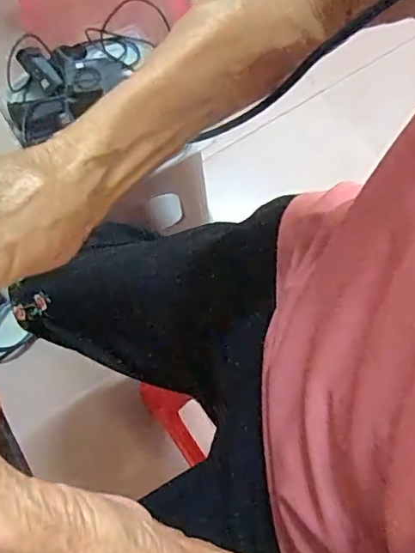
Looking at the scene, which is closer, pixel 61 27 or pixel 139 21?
pixel 139 21

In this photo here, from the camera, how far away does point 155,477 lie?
3.000 feet

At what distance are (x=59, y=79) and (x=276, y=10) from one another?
1.949 feet

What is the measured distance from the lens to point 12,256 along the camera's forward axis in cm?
20.1

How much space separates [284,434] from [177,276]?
0.211m

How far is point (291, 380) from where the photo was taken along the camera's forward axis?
39.4 centimetres

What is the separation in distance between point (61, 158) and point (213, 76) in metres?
0.102

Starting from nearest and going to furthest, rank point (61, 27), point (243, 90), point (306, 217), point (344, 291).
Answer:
1. point (243, 90)
2. point (344, 291)
3. point (306, 217)
4. point (61, 27)

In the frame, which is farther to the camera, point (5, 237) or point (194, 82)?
point (194, 82)

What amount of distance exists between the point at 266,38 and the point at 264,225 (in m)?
0.257

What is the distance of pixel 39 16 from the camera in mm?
1245

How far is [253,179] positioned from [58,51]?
422 mm

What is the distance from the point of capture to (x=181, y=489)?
49.1 centimetres

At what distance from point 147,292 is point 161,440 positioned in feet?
1.655

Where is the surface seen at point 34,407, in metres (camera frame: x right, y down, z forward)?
(-0.311, 0.236, 0.931)

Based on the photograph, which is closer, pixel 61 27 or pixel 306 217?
pixel 306 217

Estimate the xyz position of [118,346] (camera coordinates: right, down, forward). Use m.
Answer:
(-0.091, 0.072, 0.538)

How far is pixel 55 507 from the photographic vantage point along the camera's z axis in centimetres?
17.4

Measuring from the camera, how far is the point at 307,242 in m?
0.446

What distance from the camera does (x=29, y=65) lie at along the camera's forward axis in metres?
0.821

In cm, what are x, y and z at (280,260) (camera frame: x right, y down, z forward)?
(6.0, -1.2, 46.7)

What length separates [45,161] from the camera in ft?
0.724

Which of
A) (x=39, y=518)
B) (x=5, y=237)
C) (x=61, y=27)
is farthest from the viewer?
(x=61, y=27)
